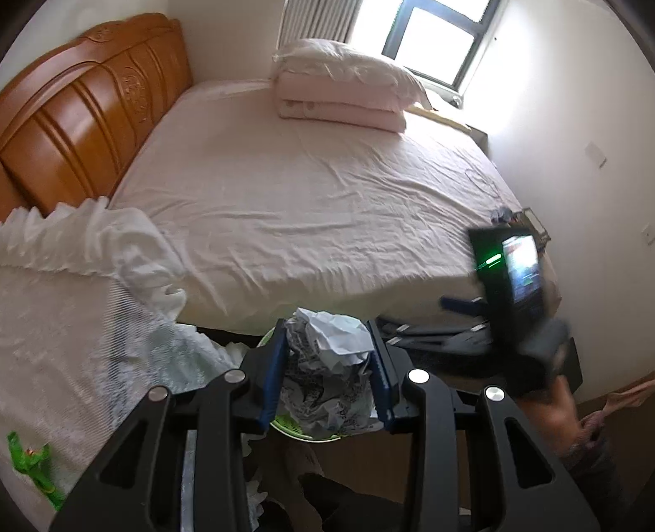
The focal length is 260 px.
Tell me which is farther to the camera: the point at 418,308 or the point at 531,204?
the point at 531,204

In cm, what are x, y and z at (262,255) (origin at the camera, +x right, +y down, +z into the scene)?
(-15.9, -2.5, 61.1)

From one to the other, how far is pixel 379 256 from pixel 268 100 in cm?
100.2

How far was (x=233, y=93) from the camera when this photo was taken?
1075mm

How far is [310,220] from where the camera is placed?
2.321ft

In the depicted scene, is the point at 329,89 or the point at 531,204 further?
the point at 531,204

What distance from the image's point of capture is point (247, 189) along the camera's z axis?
2.376ft

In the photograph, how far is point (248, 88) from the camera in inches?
44.63

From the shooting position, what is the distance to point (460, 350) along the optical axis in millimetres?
143

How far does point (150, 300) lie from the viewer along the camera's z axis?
25.5 cm

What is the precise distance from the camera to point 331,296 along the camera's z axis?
60.2cm

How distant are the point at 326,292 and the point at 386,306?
0.177 m

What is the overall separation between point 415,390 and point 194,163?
3.005 feet

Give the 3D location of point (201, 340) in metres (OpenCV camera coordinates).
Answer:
(-0.217, 0.127, 0.391)

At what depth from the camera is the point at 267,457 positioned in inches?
29.08

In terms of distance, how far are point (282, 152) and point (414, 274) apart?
2.040 ft

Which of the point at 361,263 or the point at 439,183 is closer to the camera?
the point at 361,263

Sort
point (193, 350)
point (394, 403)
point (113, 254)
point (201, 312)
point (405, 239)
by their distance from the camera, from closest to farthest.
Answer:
point (394, 403) → point (113, 254) → point (193, 350) → point (201, 312) → point (405, 239)

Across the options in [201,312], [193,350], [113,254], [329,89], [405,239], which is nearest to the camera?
[113,254]

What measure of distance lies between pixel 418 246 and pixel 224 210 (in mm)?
571

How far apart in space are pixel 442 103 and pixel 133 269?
2344mm

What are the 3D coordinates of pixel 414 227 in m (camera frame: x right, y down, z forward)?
(0.278, -0.124, 0.786)

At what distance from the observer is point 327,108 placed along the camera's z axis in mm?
988
